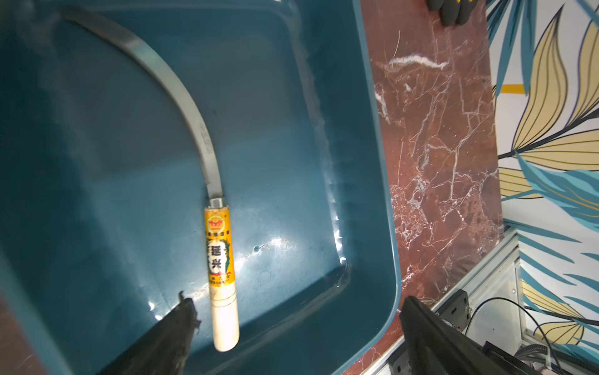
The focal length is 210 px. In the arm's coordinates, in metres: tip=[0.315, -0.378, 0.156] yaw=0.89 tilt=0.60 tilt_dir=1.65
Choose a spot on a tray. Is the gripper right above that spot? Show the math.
Tray: at (356, 194)
Spot straight below the gripper: (241, 232)
Gap right in the image: about 0.120 m
Gap up in the image: about 0.033 m
Image right, in the arm's axes = (cos(yaw), sin(yaw)) = (cos(0.89), sin(0.89)) = (0.629, 0.777)
Image up, in the arm's axes = (-sin(yaw), cos(yaw)) = (-0.777, 0.629)
Move = gap right * image right + gap up * image up = 0.120 * (0.629, 0.777) + 0.033 * (-0.777, 0.629) = (0.050, 0.114) m
Target = tip + move = (0.315, -0.378) + (0.050, 0.114) = (0.365, -0.264) m
Distance to move = sqrt(0.050^2 + 0.114^2) = 0.124 m
Lined up (within 0.02 m)? 0.124 >= 0.02, so no
